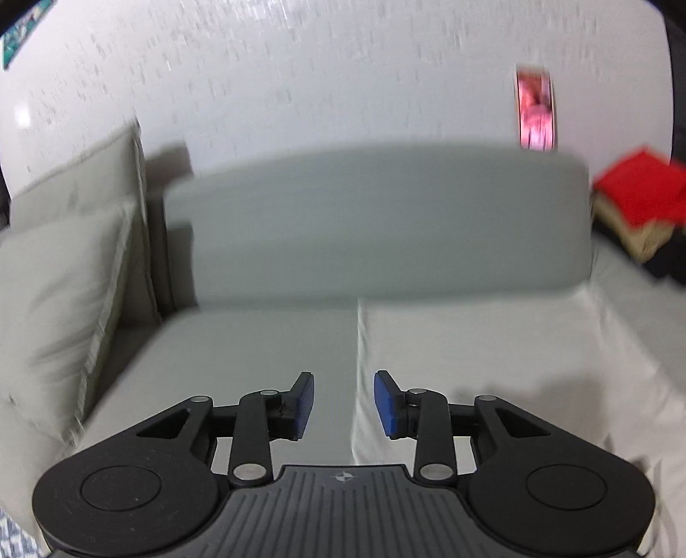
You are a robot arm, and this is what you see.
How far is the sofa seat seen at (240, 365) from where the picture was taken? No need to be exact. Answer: about 457 millimeters
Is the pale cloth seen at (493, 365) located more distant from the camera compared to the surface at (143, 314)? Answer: no
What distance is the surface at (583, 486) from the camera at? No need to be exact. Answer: about 47 millimeters
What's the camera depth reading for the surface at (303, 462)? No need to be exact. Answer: about 313 millimeters
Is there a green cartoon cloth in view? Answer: no
